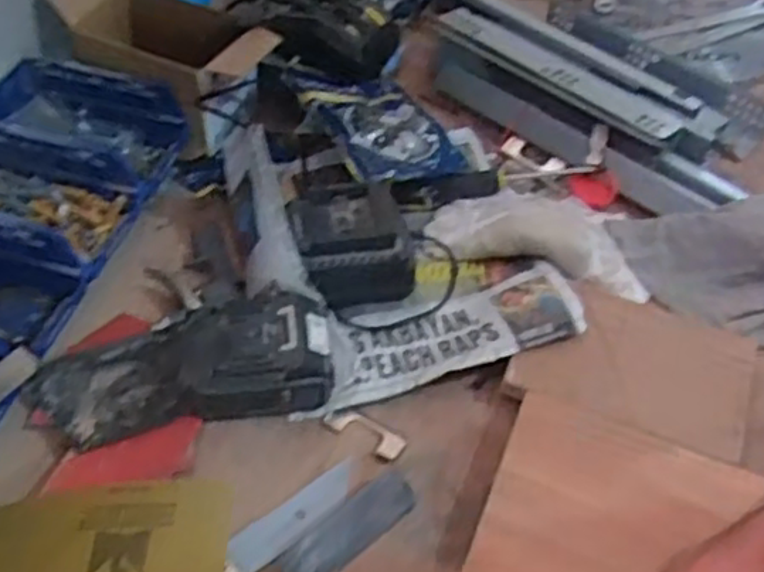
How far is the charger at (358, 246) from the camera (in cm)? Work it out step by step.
Endpoints: (296, 245), (414, 245)
True size ≈ 10.0 cm
Size in pixels = 414 - 296 = 118 px
Focal length ≈ 850 px
Depth = focal length · true size / size in pixels = 850 · 10.0 / 118 = 72.0 cm
